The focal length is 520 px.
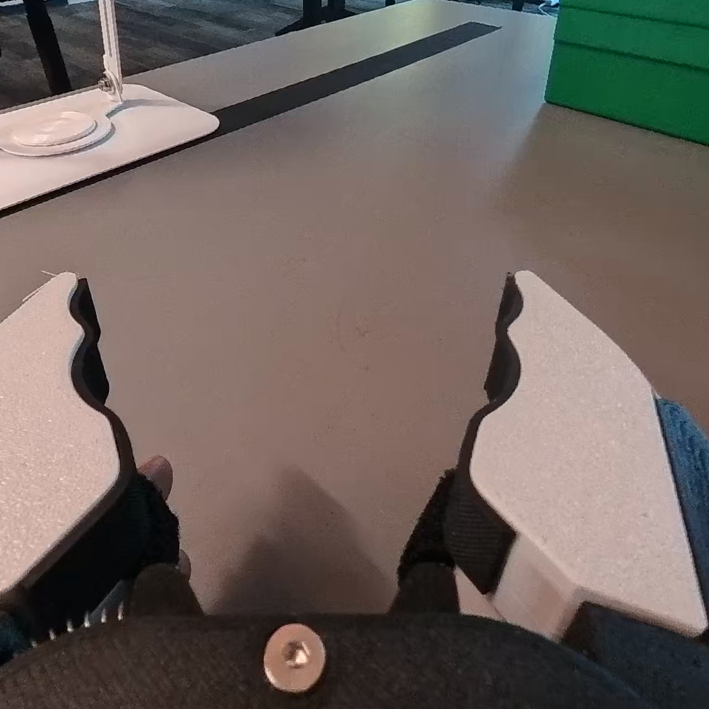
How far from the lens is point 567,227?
319 mm

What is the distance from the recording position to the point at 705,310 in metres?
0.271

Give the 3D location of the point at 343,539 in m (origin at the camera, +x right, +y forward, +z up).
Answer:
(-0.005, 0.178, -0.060)

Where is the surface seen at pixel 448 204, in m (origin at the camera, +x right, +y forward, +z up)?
(0.058, 0.331, 0.098)

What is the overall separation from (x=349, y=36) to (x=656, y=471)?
0.674 metres

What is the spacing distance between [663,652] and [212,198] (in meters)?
0.323

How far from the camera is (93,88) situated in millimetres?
456

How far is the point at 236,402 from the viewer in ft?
0.698

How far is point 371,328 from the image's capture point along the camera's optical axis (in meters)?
0.248

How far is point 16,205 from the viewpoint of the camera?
309 mm

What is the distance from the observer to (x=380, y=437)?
0.677 ft

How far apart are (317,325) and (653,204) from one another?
0.789 feet

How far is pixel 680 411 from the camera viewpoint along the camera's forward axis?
0.089 m
